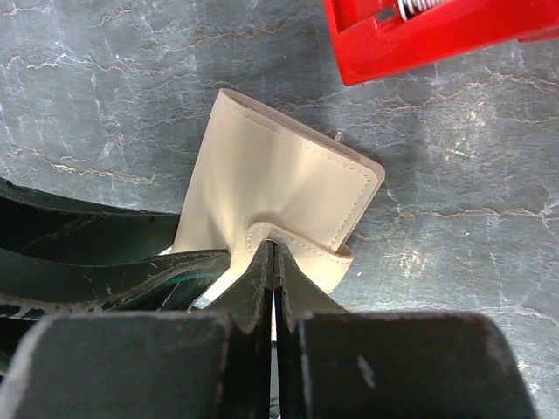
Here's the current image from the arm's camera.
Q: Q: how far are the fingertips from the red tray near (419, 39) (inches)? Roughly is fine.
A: 4
